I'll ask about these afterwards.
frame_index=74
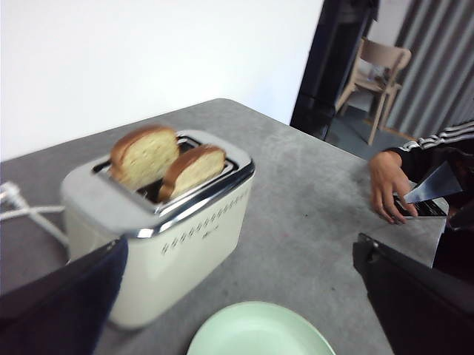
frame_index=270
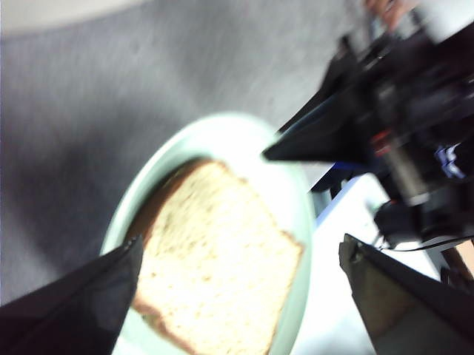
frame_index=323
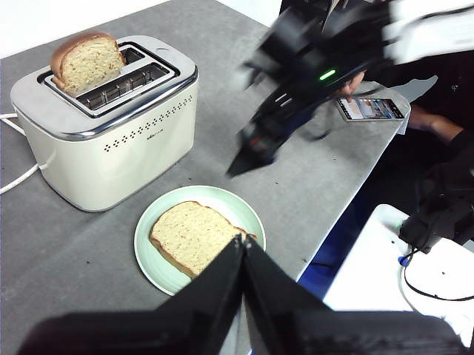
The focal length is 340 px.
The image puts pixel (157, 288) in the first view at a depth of 41.5 cm.
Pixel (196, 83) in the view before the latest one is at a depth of 39.2 cm.
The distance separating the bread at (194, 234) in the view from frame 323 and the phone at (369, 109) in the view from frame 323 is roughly 56.9 cm.
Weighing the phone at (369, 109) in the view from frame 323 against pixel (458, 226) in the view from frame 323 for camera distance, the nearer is pixel (458, 226) in the view from frame 323.
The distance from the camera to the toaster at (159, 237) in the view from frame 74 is 36.4 cm.
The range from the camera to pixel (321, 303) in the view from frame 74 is 53.7 cm.
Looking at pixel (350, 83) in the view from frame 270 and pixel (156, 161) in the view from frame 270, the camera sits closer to pixel (156, 161) in the view from frame 270.
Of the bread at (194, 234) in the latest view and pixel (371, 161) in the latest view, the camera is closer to the bread at (194, 234) in the latest view.
